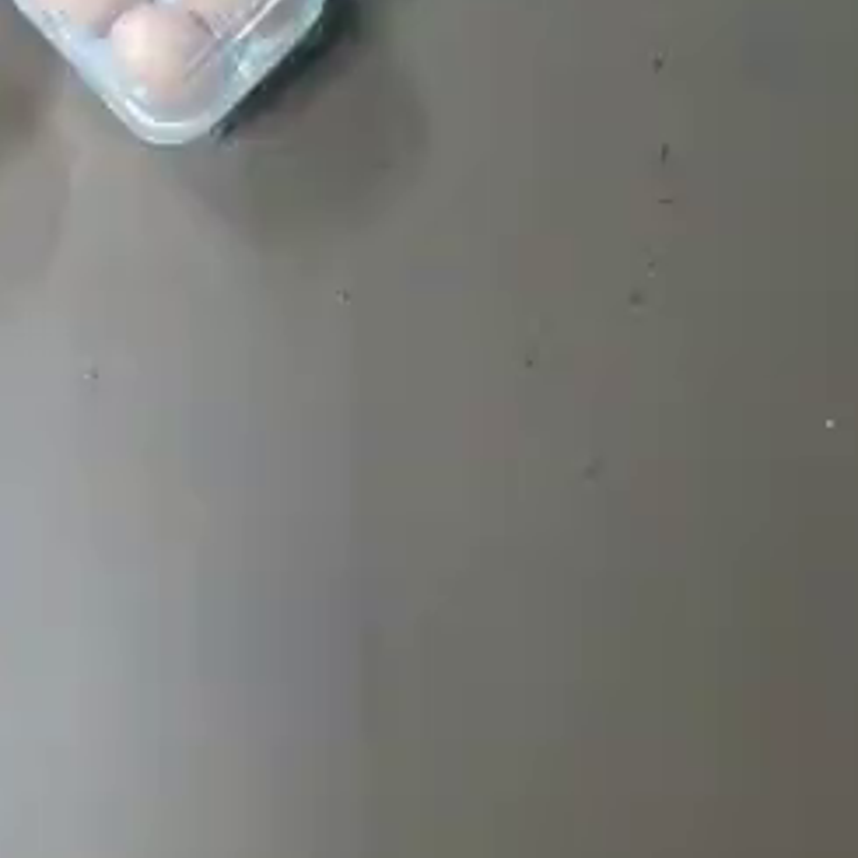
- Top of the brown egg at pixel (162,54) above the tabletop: 2 inches
